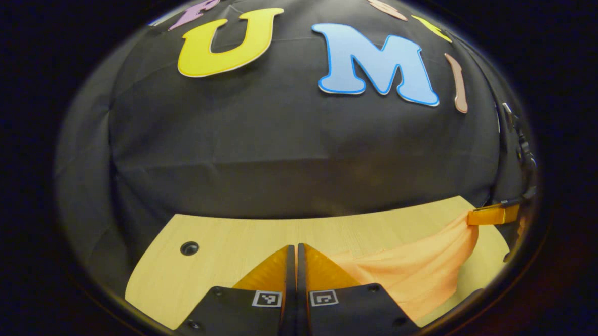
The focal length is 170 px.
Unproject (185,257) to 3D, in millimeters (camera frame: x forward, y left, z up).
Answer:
(271, 288, -252)

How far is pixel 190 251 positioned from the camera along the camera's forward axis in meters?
0.295

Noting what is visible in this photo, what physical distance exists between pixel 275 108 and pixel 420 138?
17.03 inches

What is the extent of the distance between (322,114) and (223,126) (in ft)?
0.840

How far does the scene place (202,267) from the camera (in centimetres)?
25.4

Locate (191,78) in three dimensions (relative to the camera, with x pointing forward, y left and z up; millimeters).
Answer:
(325, 311, 307)

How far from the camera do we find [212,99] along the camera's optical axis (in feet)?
1.167

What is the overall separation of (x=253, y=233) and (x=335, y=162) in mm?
313

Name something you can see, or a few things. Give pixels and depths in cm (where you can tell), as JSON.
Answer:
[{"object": "orange shirt", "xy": [406, 271]}, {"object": "light wooden table", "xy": [235, 233], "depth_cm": 39.2}]

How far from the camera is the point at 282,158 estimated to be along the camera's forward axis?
0.413 meters

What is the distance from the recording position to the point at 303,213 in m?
0.470

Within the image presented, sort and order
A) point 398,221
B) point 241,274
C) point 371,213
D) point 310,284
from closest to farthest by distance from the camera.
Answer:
point 310,284
point 241,274
point 398,221
point 371,213

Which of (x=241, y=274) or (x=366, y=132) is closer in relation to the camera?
(x=241, y=274)

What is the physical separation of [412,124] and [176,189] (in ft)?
2.604

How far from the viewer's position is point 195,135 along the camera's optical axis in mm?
385

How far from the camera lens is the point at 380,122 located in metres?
0.384

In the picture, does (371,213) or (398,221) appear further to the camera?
(371,213)

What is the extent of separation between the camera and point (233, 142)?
15.62 inches
